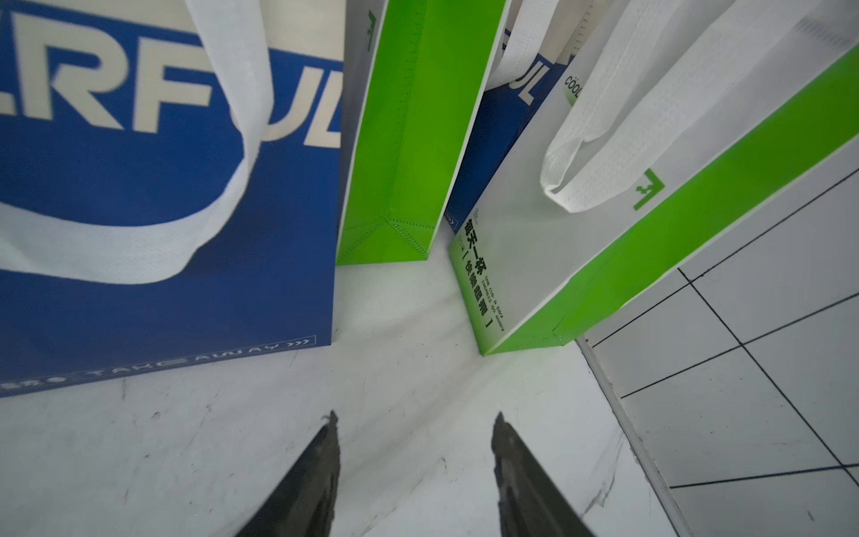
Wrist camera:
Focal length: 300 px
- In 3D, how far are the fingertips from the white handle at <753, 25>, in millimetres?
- 185 millimetres.
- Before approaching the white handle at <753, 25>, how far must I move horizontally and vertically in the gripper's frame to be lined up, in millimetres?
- Right 124 millimetres, up 114 millimetres.
